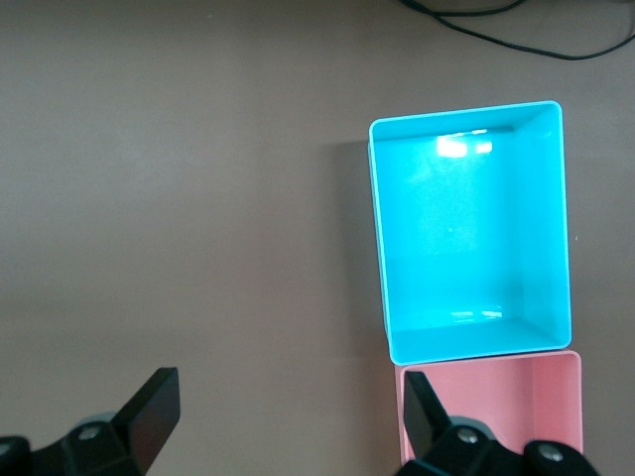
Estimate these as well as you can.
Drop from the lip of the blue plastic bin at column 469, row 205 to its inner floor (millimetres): 97 millimeters
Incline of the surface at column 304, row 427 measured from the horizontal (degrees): 0 degrees
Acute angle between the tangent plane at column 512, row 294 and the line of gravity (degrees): 90 degrees
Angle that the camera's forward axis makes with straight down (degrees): 5 degrees
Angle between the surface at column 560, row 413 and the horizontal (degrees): 86 degrees
